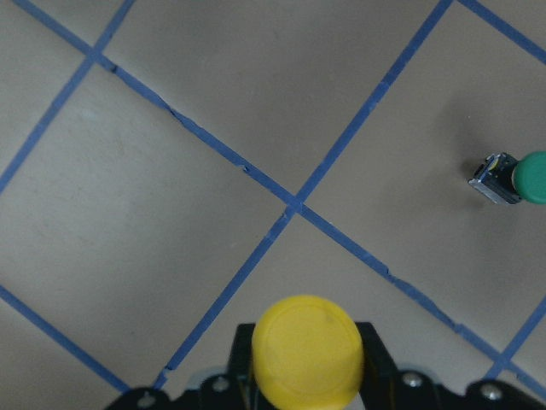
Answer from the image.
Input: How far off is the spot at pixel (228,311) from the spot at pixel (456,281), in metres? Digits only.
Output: 0.215
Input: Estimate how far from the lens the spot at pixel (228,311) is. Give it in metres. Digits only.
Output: 0.378
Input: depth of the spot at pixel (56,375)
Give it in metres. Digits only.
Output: 0.388
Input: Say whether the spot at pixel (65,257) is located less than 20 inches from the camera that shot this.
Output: yes
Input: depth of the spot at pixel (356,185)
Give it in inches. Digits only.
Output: 14.5
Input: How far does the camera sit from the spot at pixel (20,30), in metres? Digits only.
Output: 0.381
